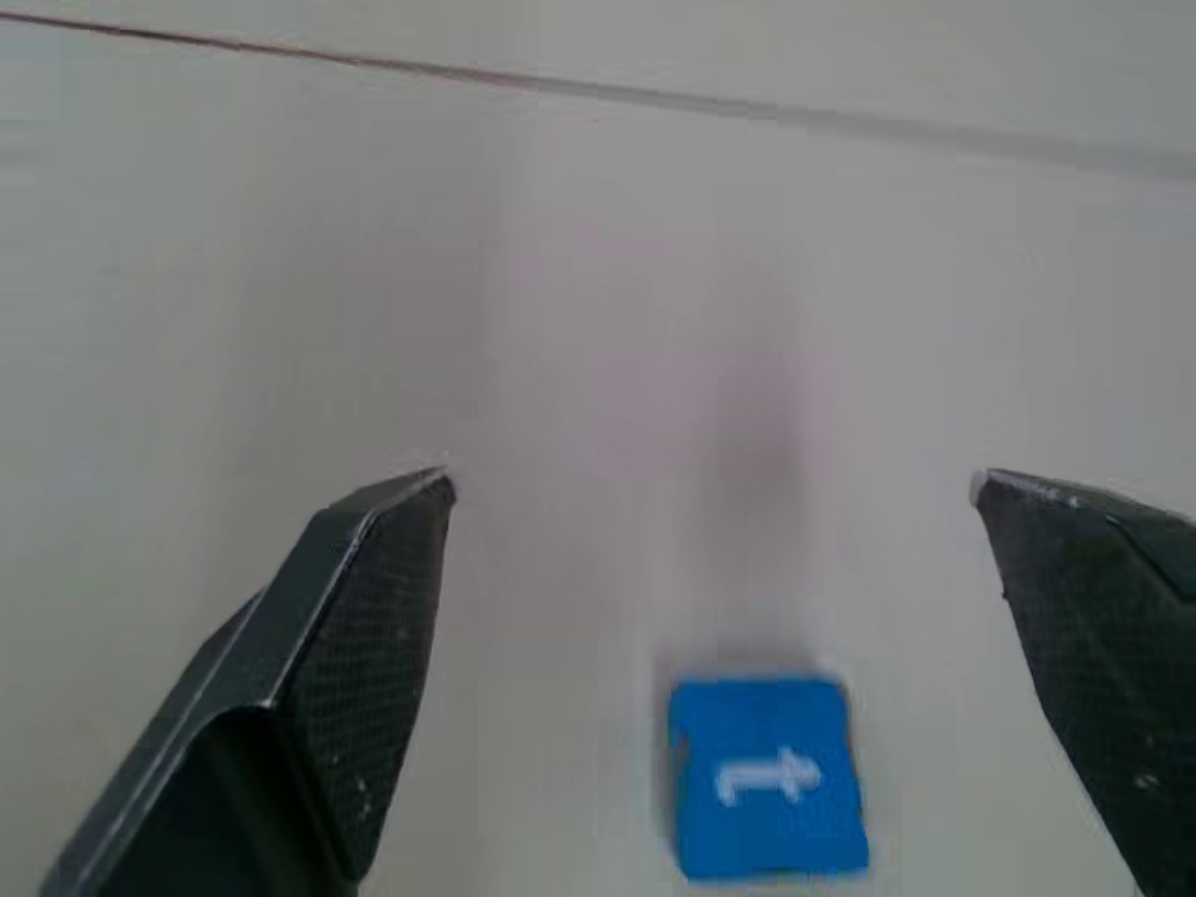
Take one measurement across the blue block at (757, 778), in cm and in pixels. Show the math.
Real size: about 3.0 cm
Opposite edges: (676, 783), (853, 773)
Size in the image = sqrt((853 - 676)^2 + (783 - 773)^2) = 177 px
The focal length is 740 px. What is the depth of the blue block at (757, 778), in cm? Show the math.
Depth = focal length * real size / size in the image = 740 * 3.0 / 177 = 12.5 cm
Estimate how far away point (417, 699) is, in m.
0.08
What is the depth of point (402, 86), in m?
0.16
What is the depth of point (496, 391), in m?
0.14
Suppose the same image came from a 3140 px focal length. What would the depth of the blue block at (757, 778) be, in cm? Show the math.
Depth = focal length * real size / size in the image = 3140 * 3.0 / 177 = 53.2 cm
